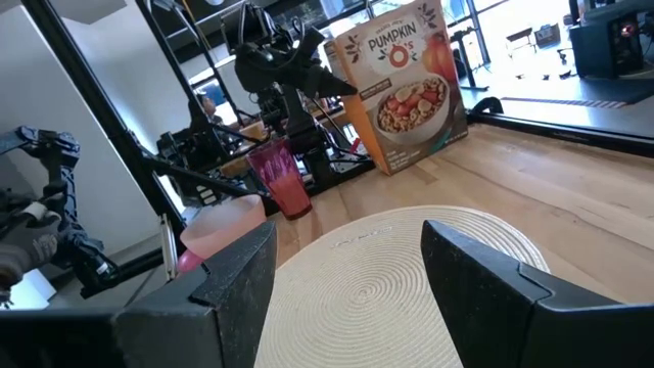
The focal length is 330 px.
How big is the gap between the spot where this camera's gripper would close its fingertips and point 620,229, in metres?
0.324

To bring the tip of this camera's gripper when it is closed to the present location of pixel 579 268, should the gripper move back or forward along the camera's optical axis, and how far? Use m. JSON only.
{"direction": "forward", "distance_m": 0.178}

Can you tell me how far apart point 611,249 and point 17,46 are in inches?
182.02

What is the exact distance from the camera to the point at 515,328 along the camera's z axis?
0.065m

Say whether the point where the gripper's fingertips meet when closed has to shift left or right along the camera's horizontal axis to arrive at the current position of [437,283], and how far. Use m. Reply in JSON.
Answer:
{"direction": "right", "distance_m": 0.021}

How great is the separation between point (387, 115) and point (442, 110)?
11.6 centimetres

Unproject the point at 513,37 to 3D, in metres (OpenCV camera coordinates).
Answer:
(2.253, -1.812, 4.028)

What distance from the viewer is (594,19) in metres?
3.321

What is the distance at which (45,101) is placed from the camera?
3.323 meters

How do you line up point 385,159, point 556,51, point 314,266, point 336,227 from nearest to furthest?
1. point 314,266
2. point 336,227
3. point 385,159
4. point 556,51

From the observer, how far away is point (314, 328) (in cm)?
36.6

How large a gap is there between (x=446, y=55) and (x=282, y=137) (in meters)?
0.369

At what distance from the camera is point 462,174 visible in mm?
547

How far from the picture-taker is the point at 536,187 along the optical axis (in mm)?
418

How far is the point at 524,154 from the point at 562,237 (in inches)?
8.83

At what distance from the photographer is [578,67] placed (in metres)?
3.595

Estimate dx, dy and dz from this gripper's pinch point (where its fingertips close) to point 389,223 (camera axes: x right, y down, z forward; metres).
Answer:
(0.079, 0.042, 0.394)

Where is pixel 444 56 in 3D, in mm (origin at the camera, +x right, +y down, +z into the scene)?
(217, -244, 629)

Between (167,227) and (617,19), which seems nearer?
(167,227)

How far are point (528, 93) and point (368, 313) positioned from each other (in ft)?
13.927

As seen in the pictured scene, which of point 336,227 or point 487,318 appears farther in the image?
point 336,227

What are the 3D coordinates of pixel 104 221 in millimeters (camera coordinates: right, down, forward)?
(-2541, 419, 3655)

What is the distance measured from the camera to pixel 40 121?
334.6cm

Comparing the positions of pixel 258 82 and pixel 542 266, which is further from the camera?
pixel 258 82

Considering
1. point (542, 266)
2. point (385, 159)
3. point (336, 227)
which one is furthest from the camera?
point (385, 159)

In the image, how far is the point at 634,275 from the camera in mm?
259

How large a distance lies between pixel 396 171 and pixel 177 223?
47.6cm
